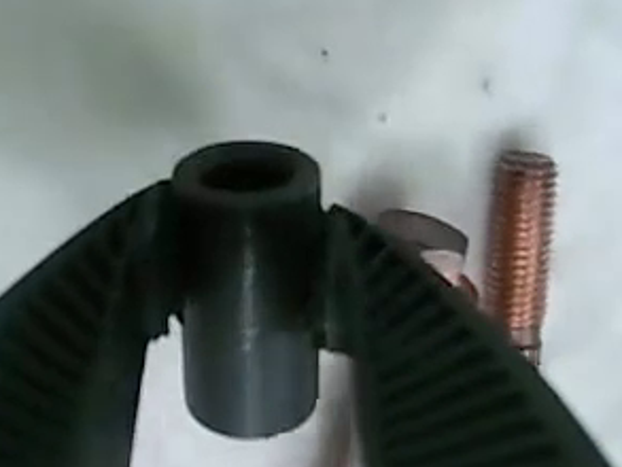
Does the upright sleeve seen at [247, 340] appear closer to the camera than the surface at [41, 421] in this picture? No
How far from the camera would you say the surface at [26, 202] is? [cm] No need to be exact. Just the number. 15
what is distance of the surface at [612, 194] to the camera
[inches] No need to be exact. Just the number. 7
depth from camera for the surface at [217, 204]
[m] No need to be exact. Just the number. 0.12
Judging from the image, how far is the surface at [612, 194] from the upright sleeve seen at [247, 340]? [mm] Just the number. 79
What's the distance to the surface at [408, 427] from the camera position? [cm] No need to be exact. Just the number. 10
